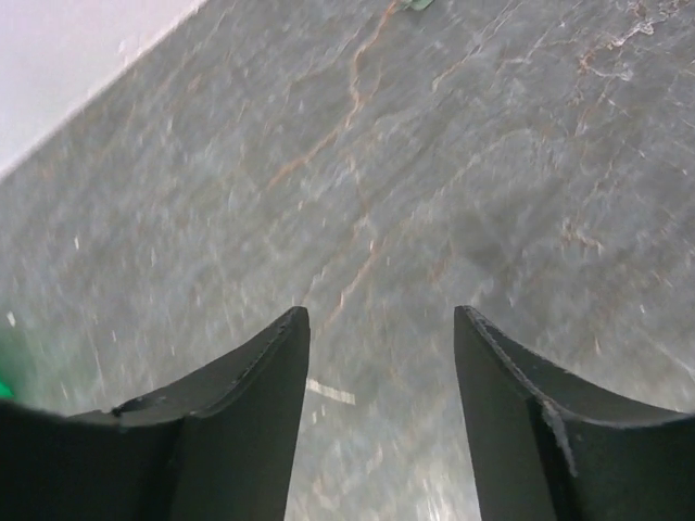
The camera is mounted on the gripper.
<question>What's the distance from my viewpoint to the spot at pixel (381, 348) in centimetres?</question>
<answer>25.8 cm</answer>
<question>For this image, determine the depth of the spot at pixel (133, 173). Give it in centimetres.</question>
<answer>39.1 cm</answer>
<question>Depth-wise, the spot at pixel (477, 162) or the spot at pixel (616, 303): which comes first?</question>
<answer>the spot at pixel (616, 303)</answer>
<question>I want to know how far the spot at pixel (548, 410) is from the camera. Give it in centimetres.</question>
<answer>6.6 cm</answer>
